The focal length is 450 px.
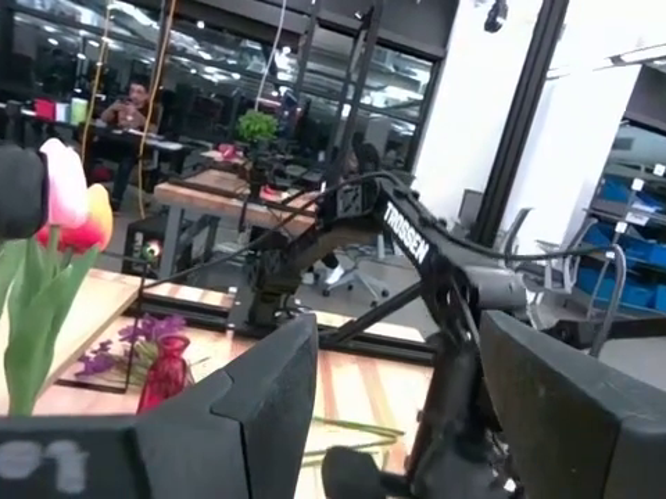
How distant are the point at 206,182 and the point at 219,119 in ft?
7.489

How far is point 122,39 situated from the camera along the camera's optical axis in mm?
4218

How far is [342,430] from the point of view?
0.619 metres

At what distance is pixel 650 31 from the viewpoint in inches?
119.90

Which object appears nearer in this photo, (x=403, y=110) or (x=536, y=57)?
(x=536, y=57)

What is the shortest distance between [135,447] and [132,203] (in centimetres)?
436.1

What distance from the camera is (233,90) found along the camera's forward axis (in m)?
4.400

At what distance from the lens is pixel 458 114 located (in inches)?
187.98

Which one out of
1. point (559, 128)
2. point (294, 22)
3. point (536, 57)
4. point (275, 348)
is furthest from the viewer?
point (294, 22)

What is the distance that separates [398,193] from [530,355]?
437 millimetres

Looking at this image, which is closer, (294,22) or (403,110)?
(294,22)

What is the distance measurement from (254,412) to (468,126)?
5.109m

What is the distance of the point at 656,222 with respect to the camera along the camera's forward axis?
14.816 ft

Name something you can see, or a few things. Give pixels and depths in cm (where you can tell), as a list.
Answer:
- wood table (373,388): 74.9 cm
- person (131,103)

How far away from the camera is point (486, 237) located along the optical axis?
817mm

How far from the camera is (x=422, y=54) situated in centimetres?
490.6

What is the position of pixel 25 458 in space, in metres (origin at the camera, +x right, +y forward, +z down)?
(-0.024, 0.036, 0.016)

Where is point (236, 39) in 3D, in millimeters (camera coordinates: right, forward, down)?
(-915, 4372, -2014)
